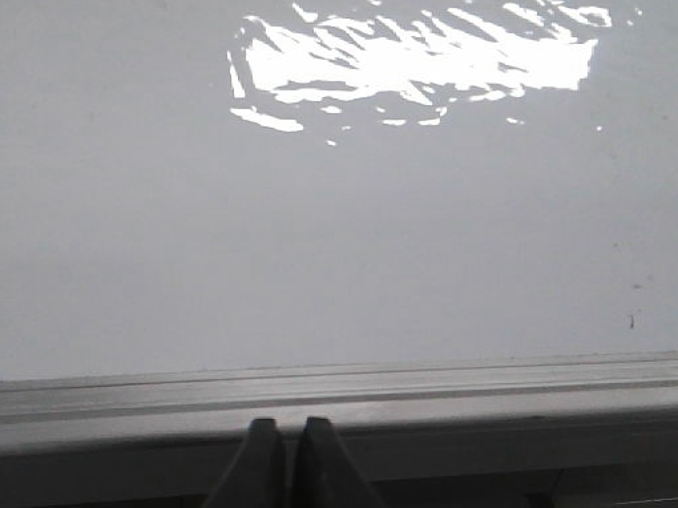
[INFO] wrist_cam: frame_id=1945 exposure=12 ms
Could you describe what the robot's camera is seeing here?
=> A smooth, shiny, pale grey-white surface fills most of the view, with a few small dark marks toward the right. A ridged, metallic-looking edge runs along its lower side, and the dark tips of the gripper poke in from the bottom.
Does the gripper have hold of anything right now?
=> No, nothing can be seen held between its dark fingers.
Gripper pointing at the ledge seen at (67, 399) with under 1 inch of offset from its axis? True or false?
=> false
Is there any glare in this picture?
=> Yes, a bright, streaky white reflection shows near the top of the photo.
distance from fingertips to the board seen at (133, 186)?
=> 4.4 inches from the fingertips.
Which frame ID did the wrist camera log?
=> Frame ID 1945
